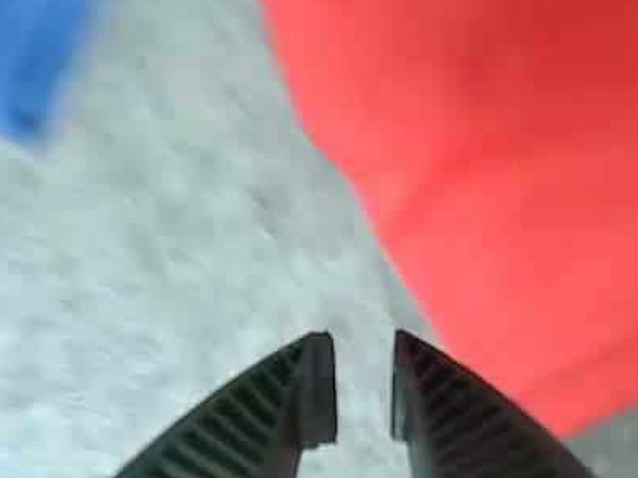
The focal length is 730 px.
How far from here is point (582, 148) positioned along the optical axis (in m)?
0.18

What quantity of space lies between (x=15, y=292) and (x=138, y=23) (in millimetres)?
88

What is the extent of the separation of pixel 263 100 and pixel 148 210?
1.78 inches

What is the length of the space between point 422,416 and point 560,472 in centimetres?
2.3

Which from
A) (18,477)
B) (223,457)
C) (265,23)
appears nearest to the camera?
(223,457)

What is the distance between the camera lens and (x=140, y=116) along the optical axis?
0.19 m

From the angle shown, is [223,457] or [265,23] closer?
[223,457]

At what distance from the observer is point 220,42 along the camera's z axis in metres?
0.18

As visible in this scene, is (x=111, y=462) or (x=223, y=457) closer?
(x=223, y=457)

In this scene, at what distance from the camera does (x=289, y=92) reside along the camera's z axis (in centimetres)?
18.4

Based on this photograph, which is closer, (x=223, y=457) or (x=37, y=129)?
(x=223, y=457)

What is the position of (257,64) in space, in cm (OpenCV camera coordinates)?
(-1.5, -4.3, 18.1)

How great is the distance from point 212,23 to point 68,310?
0.09 meters

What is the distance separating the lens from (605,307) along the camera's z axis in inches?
7.80

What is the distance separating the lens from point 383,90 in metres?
0.18

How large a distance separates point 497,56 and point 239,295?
96mm

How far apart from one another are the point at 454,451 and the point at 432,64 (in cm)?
10.7

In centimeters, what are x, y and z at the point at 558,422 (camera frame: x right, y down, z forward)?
(7.3, 5.6, 22.1)

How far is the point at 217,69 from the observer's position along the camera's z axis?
0.599 feet

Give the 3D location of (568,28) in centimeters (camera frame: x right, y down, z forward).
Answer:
(6.1, -5.1, 17.4)

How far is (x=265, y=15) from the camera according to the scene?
6.91 inches

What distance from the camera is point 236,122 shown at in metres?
0.19

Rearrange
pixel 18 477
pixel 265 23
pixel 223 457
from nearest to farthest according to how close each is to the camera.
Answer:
pixel 223 457, pixel 265 23, pixel 18 477
